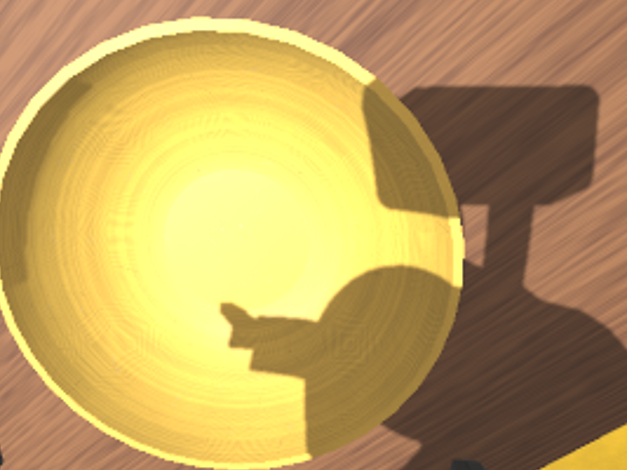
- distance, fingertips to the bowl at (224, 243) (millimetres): 112
